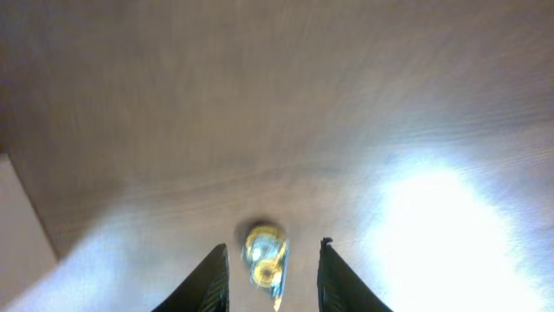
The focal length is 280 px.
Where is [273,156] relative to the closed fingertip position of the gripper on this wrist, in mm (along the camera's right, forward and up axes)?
(-1, 168, 33)

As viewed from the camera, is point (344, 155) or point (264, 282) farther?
point (264, 282)

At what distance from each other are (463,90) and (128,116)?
298mm

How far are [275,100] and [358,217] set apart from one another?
0.14 meters

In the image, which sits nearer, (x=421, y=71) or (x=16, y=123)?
(x=421, y=71)

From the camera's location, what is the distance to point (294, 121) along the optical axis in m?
0.25

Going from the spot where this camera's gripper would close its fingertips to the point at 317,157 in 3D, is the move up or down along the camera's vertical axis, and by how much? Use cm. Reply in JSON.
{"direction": "up", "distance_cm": 3.3}

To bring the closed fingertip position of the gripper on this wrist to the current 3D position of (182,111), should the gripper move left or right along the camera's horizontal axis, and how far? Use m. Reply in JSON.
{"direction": "left", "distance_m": 0.084}

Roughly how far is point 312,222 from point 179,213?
136 mm

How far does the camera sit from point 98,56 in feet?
0.82

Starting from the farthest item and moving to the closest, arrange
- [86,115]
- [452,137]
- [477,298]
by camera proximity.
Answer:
[477,298]
[86,115]
[452,137]

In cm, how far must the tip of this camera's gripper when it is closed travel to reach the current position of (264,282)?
22.0

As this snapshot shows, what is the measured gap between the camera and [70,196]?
0.29m

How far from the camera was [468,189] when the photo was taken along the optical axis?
0.846 ft

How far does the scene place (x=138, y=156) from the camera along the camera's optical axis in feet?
0.90

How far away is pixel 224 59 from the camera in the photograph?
0.24 metres

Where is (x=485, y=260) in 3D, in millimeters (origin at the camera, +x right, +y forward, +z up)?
(210, 278, -105)

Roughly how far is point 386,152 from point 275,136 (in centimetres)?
10.1

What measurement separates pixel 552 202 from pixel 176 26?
1.217 ft

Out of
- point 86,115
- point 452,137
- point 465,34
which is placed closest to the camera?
point 465,34

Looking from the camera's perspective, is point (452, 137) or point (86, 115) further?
point (86, 115)

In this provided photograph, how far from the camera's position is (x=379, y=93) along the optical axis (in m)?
0.24

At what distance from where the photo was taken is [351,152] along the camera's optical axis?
0.26 metres

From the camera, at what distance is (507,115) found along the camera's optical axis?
237 millimetres

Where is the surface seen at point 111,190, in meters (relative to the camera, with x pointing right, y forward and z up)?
(-0.168, 0.287, -0.036)

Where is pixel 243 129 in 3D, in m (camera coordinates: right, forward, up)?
(-0.028, 0.258, 0.023)

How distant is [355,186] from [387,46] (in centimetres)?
12.5
